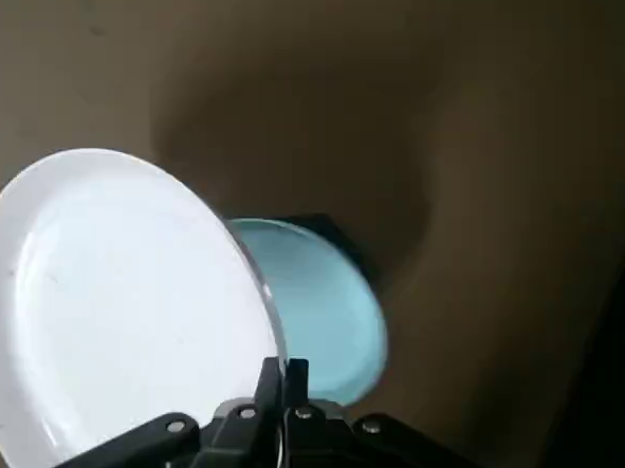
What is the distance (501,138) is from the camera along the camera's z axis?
41.3 centimetres

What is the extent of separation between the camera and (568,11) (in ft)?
1.229

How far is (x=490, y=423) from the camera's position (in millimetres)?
556

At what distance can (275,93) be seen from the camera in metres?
0.328

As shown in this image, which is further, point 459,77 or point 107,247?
point 459,77

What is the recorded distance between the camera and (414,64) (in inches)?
13.87

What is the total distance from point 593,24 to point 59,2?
1.483ft

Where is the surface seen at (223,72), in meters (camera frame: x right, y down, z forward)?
(-0.068, -0.123, 0.310)

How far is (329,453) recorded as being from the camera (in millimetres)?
85

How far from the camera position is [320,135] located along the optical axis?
35.4 centimetres

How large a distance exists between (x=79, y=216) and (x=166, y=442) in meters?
0.122

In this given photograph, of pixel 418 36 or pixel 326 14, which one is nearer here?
pixel 326 14

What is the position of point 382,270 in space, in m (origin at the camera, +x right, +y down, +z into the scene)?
(0.075, 0.040, 0.440)

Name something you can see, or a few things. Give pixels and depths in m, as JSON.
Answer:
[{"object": "white plate", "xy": [118, 306], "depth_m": 0.184}]

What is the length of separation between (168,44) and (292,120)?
10.8 centimetres

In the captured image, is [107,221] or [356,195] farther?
[356,195]

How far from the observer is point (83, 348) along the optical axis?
19.5 centimetres

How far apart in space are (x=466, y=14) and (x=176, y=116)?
25.8cm
